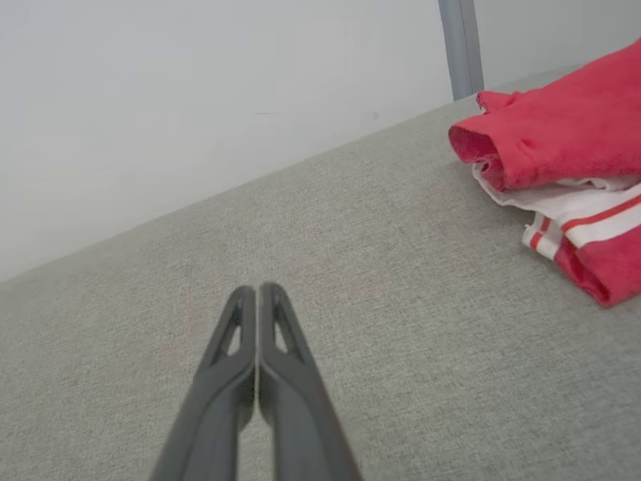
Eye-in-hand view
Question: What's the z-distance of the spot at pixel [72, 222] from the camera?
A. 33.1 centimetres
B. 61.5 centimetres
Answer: B. 61.5 centimetres

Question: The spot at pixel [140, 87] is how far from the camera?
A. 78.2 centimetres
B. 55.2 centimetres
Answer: B. 55.2 centimetres

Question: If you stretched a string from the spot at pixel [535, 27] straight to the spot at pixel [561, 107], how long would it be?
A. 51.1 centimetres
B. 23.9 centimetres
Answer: A. 51.1 centimetres

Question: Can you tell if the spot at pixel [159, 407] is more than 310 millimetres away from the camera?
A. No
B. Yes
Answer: A. No

